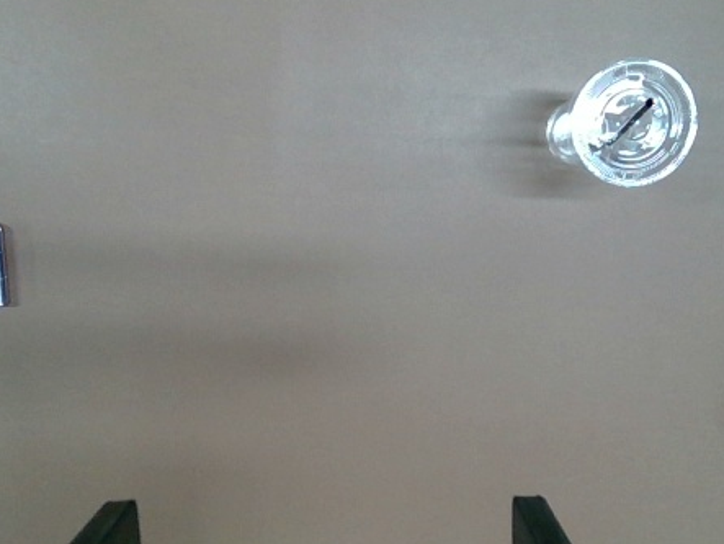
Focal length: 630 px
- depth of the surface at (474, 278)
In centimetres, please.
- The depth is 64.7 centimetres.
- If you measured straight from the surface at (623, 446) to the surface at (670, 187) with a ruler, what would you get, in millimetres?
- Approximately 279 millimetres.
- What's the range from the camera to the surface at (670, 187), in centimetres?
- About 62.8 centimetres.
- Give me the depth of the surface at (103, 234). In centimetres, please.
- Roughly 64.6 centimetres from the viewpoint.
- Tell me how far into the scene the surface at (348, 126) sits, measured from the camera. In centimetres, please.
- I'd say 62.4 centimetres.
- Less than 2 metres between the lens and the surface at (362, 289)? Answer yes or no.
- Yes
